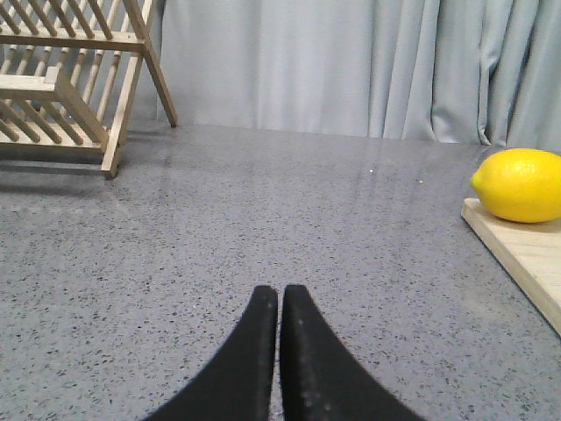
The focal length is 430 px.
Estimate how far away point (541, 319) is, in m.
0.283
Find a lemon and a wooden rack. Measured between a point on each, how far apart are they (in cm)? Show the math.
Lemon: pixel (517, 183), depth ≈ 35.5 cm
Wooden rack: pixel (65, 26), depth ≈ 51.7 cm
Difference across the image ≈ 48.7 cm
Depth difference = 51.7 - 35.5 = 16.2 cm
Distance = √(difference across the image² + depth difference²) = √(48.7² + 16.2²) = 51.3 cm
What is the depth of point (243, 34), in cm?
71.8
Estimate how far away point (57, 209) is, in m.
0.402
